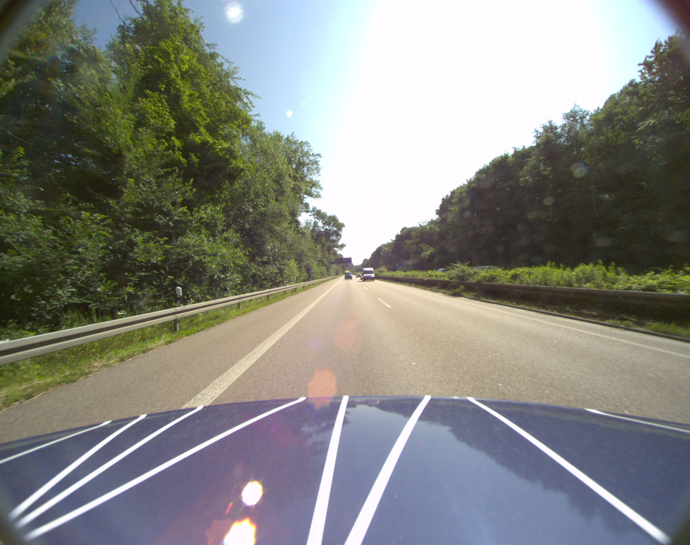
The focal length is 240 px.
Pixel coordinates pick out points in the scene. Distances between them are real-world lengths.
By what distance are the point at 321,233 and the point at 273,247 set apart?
197 ft

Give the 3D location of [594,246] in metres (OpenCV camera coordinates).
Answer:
(23.79, -2.76, 23.19)

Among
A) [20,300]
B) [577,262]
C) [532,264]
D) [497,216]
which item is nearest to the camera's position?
[20,300]

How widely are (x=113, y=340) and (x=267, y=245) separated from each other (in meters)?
11.2

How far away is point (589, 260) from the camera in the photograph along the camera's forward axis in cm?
2331

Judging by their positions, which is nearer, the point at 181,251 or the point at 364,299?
the point at 181,251

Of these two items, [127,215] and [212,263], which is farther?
[212,263]

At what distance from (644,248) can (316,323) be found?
27.2 m

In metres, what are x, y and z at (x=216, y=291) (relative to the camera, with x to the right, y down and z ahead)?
(-6.01, 0.75, 11.21)

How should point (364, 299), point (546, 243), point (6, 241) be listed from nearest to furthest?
1. point (6, 241)
2. point (364, 299)
3. point (546, 243)

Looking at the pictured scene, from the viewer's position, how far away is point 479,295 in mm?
13319

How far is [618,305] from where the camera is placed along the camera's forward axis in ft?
20.5

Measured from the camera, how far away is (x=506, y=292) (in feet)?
35.0

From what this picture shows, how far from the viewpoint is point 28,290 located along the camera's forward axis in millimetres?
4710

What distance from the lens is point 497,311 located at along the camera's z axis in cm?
925

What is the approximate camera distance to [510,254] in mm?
36128

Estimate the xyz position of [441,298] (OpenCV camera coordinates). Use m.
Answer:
(5.40, 1.34, 13.75)

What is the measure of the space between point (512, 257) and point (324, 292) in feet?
99.7

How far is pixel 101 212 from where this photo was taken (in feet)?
23.7

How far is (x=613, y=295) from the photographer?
21.6ft

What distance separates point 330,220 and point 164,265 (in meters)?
70.6

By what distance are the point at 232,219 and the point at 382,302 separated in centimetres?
995

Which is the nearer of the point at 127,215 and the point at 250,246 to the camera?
the point at 127,215
